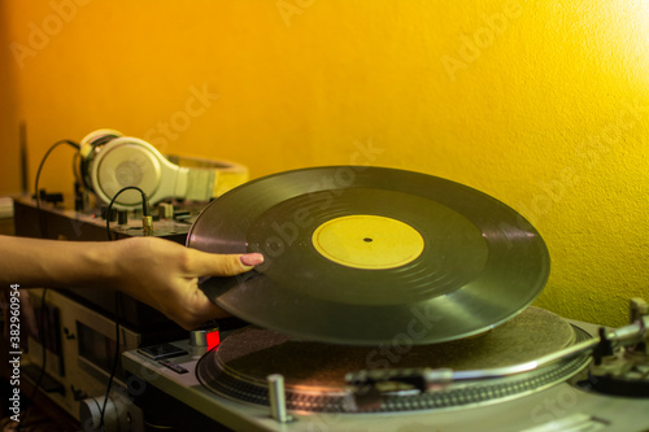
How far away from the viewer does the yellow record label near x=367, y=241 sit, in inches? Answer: around 30.8 in
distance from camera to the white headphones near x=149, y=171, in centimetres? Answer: around 102.3 cm
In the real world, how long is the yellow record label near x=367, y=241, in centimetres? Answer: around 9.5 cm
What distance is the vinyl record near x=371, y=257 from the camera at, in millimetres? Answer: around 762 mm
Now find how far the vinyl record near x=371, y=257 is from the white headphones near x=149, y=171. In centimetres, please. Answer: around 36.0 cm
